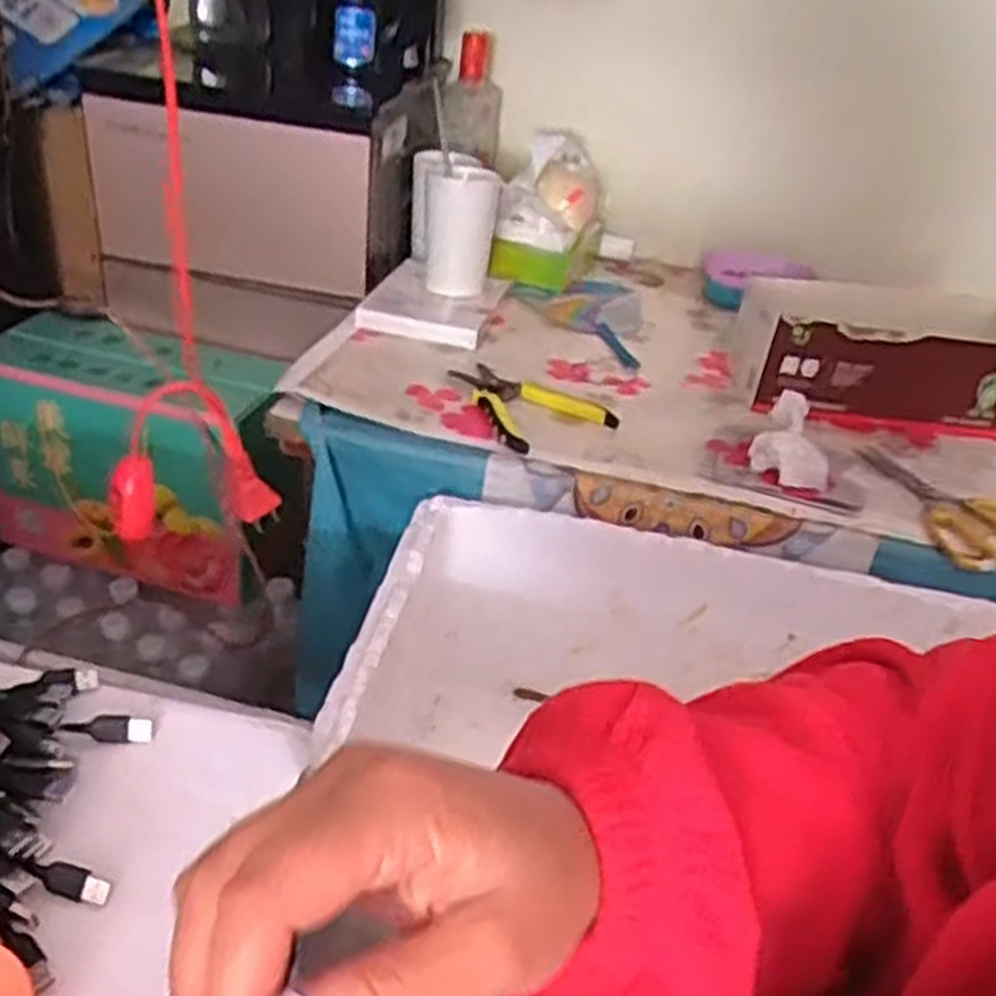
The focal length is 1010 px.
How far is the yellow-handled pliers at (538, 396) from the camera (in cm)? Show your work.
Edge pixels: (449, 372), (617, 429)
Real size across the line of sight ~ 16.4 cm
Size in pixels = sqrt((617 - 449)**2 + (429 - 372)**2) = 177 px
Distance from the camera = focal length * real size / size in pixels = 1010 * 16.4 / 177 = 93.6 cm
